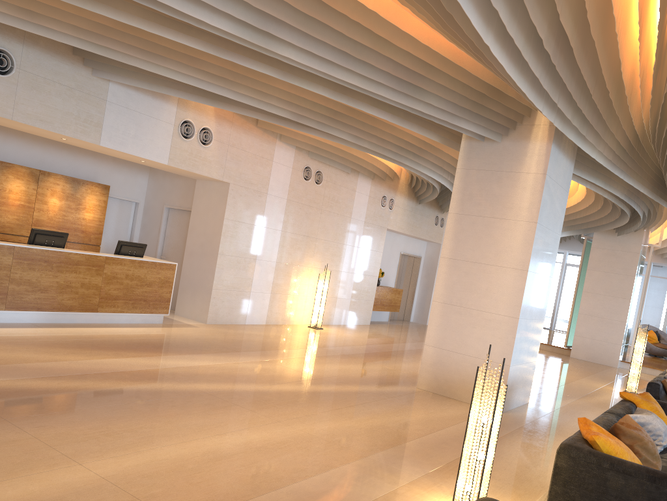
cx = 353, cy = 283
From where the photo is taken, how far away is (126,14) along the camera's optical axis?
562 cm

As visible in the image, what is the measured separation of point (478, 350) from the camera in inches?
304

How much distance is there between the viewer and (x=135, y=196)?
11.8 metres

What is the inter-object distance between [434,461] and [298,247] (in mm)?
7863

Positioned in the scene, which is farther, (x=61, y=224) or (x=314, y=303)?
(x=314, y=303)

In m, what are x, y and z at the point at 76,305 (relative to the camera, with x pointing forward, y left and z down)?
(8.39, 4.02, 0.32)

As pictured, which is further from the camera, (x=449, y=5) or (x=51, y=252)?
(x=51, y=252)

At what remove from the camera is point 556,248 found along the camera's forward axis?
8367 mm

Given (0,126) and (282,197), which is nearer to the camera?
(0,126)

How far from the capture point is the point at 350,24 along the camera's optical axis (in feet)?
18.4

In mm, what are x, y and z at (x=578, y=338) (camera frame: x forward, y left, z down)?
(16111, -6282, 1513)

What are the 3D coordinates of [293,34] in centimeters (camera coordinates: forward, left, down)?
(560, 58, -241)

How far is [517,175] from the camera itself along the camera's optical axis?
7.57 meters

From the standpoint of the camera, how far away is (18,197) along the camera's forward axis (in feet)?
31.5

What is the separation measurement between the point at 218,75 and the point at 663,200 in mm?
7701

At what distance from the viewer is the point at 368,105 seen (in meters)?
7.36

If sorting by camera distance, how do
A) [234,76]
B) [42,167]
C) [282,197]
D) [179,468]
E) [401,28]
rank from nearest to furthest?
[179,468], [401,28], [234,76], [42,167], [282,197]

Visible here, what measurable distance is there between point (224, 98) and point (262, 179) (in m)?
2.64

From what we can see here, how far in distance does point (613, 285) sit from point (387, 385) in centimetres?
1024

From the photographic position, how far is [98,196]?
35.4 feet

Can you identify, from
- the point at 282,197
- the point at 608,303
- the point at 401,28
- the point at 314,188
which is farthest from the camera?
the point at 608,303

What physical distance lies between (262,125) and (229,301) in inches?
132

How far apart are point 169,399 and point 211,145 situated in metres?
5.66
